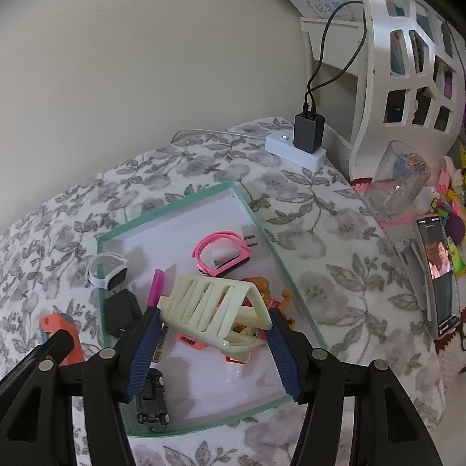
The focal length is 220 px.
1. Find the true width of the pink watch. [cm]
approx. 6.2 cm
2. gripper aperture needed for the cream slotted plastic stand @ (203, 308)? [cm]
approx. 3.3 cm
3. Compute the depth of the black adapter @ (309, 127) in camera coordinates. [cm]
approx. 28.9 cm
4. what is distance of the cream slotted plastic stand @ (203, 308) to the camera
[cm]
approx. 10.7 cm
